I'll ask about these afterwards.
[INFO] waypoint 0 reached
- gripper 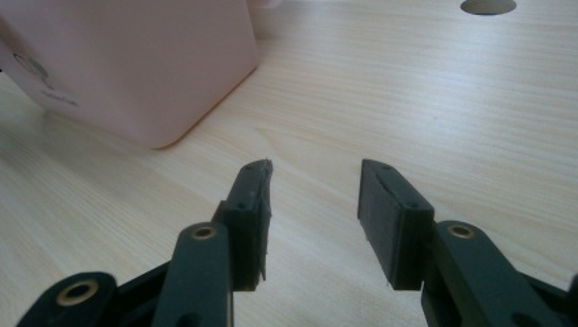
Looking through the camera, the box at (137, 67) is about 19.2 cm away.
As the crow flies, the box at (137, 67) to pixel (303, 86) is 13.3 cm.
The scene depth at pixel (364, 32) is 31.4 cm.
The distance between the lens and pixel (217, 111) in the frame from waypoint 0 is 26.0 cm.
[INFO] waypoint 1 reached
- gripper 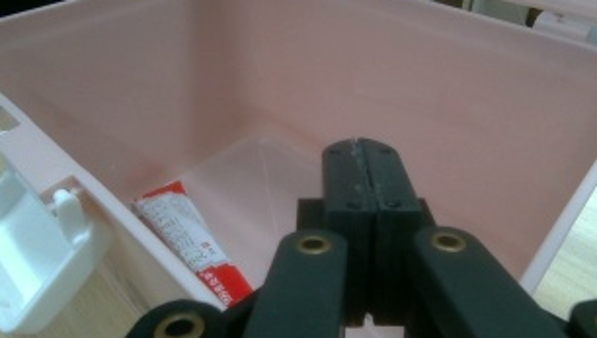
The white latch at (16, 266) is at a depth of 11.1 cm.
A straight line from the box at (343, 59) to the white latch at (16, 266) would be 17.7 cm long.
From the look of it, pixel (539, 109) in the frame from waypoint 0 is 20.0 cm from the camera.
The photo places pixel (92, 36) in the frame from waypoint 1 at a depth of 20.6 cm.
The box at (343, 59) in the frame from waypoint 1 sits 23.3 cm from the camera.
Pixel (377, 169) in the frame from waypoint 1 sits 9.3 cm from the camera.
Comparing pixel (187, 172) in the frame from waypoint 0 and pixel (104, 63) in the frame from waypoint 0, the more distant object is pixel (187, 172) in the frame from waypoint 0.
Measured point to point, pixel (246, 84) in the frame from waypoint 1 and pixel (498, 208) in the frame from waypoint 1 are 17.9 cm apart.
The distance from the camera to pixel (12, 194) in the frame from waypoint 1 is 12.4 cm.
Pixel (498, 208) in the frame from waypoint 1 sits 20.4 cm from the camera.
